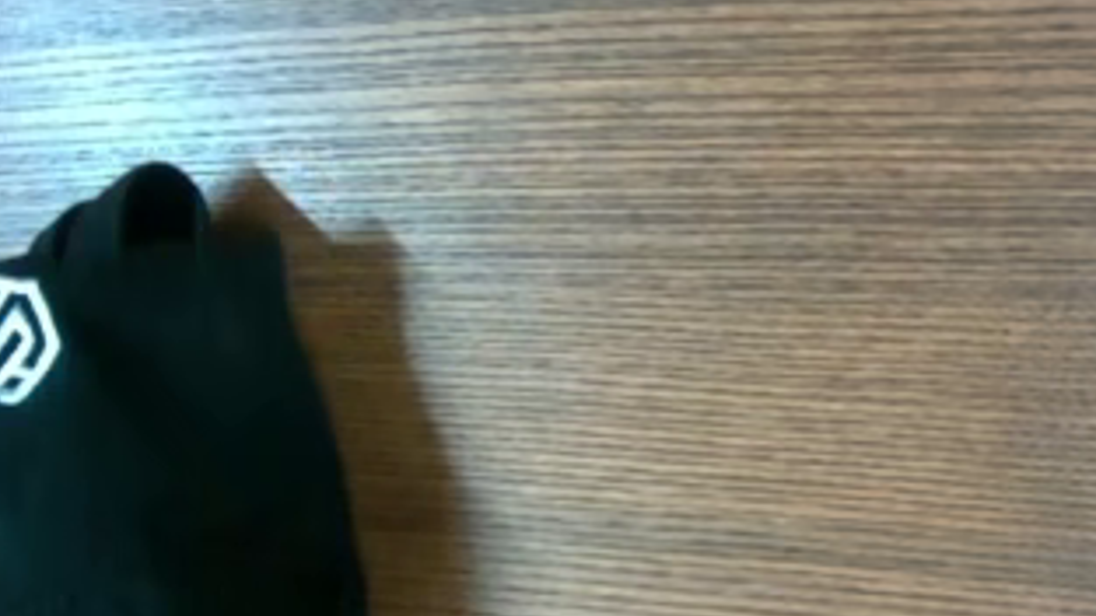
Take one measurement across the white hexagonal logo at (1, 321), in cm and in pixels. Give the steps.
Physical size ≈ 2.4 cm
Opposite edges: (1, 274), (1, 404)
Size in pixels = 404 - 274 = 130 px
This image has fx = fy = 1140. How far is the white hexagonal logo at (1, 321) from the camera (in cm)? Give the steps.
Depth = focal length × physical size / size in pixels = 1140 × 2.4 / 130 = 21.0 cm
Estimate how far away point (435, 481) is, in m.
0.23
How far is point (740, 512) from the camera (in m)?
0.21
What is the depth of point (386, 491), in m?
0.23
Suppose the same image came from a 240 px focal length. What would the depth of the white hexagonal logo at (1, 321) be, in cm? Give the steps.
Depth = focal length × physical size / size in pixels = 240 × 2.4 / 130 = 4.4 cm
